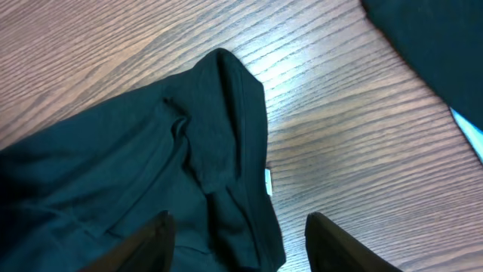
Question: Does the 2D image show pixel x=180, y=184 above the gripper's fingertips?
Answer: Yes.

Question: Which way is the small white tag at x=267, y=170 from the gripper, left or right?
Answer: Easy: right.

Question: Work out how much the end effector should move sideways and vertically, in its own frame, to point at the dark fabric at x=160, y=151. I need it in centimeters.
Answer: Go 7.8 centimeters left and 4.4 centimeters down.

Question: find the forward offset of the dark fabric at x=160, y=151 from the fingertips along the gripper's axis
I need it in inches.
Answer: Roughly 5.5 inches.

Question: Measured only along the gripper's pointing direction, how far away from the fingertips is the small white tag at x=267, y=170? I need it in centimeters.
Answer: Still 12.8 centimeters.

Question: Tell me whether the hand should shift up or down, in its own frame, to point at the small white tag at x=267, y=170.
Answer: Go down.

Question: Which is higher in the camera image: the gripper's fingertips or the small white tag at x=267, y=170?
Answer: The small white tag at x=267, y=170 is higher in the camera image.

